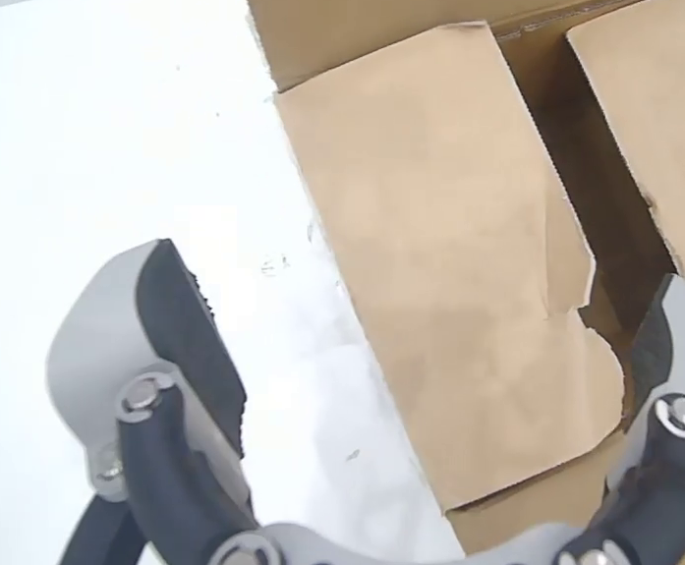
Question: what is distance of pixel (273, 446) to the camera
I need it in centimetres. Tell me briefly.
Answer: The z-distance from the camera to pixel (273, 446) is 38.9cm.

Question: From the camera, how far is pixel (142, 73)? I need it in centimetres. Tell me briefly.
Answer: Along the camera's viewing axis, pixel (142, 73) is 42.0cm out.

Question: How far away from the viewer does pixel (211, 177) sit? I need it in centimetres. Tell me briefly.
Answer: The range from the camera to pixel (211, 177) is 41.1cm.

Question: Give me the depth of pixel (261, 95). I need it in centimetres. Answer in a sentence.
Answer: From the look of it, pixel (261, 95) is 41.9cm from the camera.

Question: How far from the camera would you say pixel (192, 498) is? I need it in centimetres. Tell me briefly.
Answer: Along the camera's viewing axis, pixel (192, 498) is 7.1cm out.

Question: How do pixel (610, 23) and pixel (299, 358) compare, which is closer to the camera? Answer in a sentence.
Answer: Between pixel (299, 358) and pixel (610, 23), the nearer to the camera turns out to be pixel (610, 23).

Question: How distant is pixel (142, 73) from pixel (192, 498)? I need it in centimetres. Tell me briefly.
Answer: Measured in 3D, the distance from pixel (192, 498) to pixel (142, 73) is 43.4cm.

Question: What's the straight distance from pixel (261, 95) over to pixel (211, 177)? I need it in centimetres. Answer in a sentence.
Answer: In the real scene, pixel (261, 95) and pixel (211, 177) are separated by 8.5cm, point to point.

